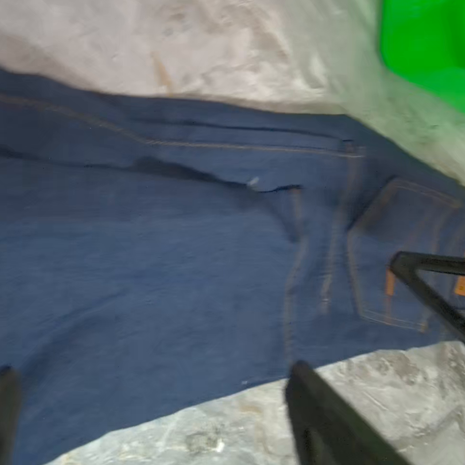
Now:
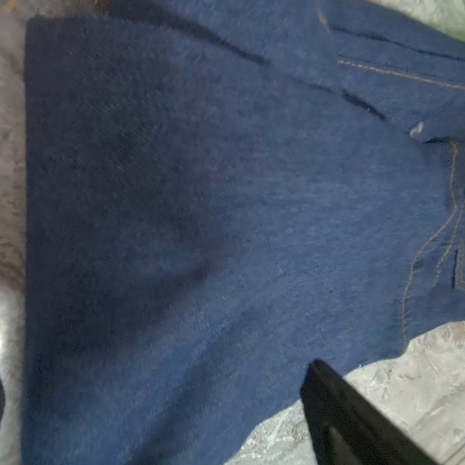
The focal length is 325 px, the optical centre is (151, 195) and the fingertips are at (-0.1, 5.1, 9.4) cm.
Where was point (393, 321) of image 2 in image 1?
[277, 342]
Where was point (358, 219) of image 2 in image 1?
[183, 249]
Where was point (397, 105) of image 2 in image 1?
[222, 166]
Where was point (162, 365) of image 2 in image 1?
out of view
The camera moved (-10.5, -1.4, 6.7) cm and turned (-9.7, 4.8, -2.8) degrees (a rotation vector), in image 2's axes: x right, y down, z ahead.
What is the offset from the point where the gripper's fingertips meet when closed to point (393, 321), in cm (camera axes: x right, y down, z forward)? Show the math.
Match in image 1: (277, 342)
Lens distortion: small
Corrected for the turn = (277, 342) rotated by (9.7, -4.8, 2.8) degrees = (235, 282)
Parallax in x = 235 - 393 = -158 px
Pixels from centre = 235 - 151 = 84 px
Depth = (focal length * move right - pixels from centre * move ahead) / parallax = (325 * (-10.5) - 84 * 6.7) / (-158) = (-3412.5 - 562.8) / (-158) = -3975.3 / (-158) = 25.2 cm
Right of the camera ~ 18.8 cm
Down from the camera ~ 9.1 cm
From the fingertips = (right, down, depth) - fingertips = (18.8, 9.1, 25.2) - (-0.1, 5.1, 9.4) = (18.9, 4.0, 15.8) cm
Between the fingers? no
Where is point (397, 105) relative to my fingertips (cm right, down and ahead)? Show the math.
Match in image 1: (222, 166)
Lens distortion: small
Corrected for the turn = (222, 166) rotated by (9.7, -4.8, 2.8) degrees = (198, 113)
Parallax in x = 198 - 397 = -199 px
Pixels from centre = 198 - 151 = 47 px
Depth = (focal length * move right - pixels from centre * move ahead) / parallax = (325 * (-10.5) - 47 * 6.7) / (-199) = (-3412.5 - 314.9) / (-199) = -3727.4 / (-199) = 18.7 cm
Right of the camera ~ 14.2 cm
Down from the camera ~ -4.9 cm
From the fingertips = (right, down, depth) - fingertips = (14.2, -4.9, 18.7) - (-0.1, 5.1, 9.4) = (14.3, -10.0, 9.3) cm
Between the fingers? no
